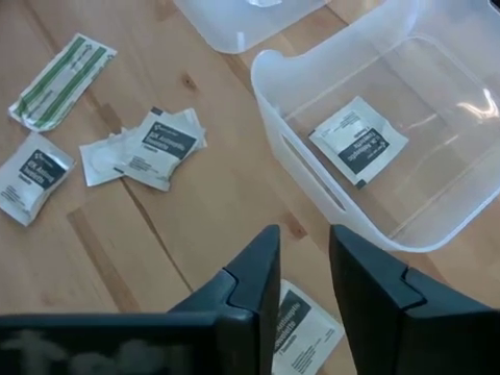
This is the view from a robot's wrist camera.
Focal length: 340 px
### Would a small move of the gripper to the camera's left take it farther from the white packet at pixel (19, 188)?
no

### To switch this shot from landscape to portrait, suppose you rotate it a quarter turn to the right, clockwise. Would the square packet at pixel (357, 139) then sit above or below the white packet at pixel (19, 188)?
below

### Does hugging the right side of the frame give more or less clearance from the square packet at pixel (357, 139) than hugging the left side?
less

